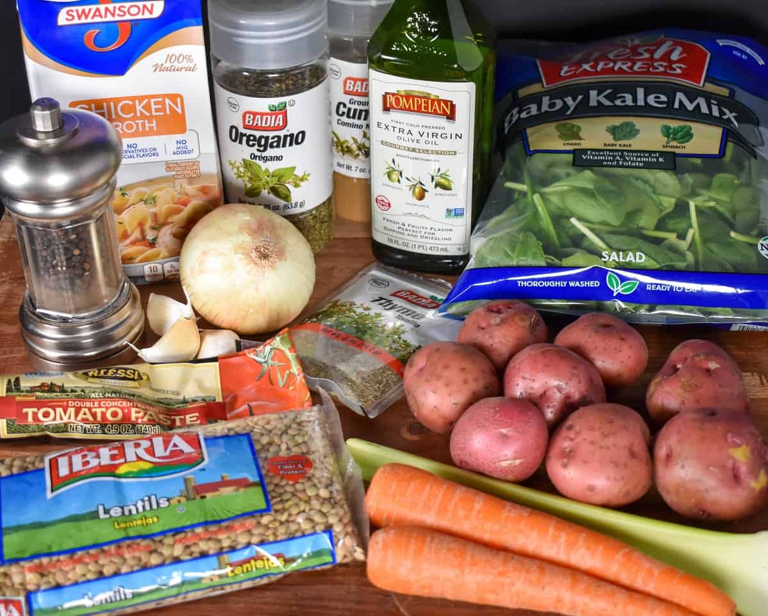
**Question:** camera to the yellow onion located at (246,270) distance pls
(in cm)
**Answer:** 86.8

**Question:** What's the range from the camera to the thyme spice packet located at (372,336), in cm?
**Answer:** 88.5

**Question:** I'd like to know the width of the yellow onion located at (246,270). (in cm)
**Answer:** 8.3

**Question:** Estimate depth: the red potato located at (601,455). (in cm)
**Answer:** 75.5

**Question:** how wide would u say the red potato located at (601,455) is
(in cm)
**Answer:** 5.4

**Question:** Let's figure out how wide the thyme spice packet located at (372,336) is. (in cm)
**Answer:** 7.4

